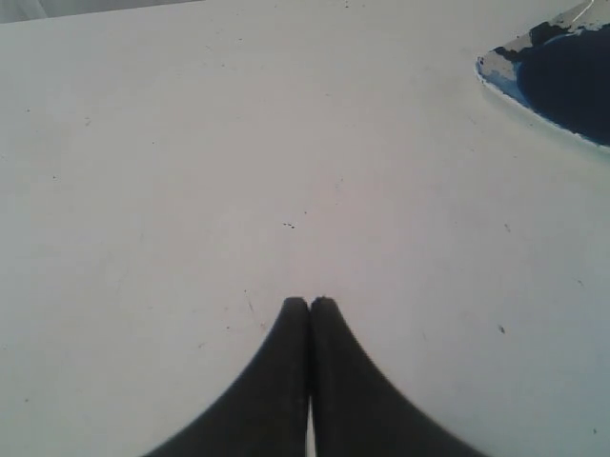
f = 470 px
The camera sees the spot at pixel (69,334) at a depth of 283 mm.
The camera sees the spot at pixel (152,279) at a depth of 307 mm.
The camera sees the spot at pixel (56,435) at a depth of 239 mm.
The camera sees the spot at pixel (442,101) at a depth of 430 mm.
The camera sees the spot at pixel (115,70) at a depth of 553 mm.
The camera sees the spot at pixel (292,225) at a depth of 330 mm.
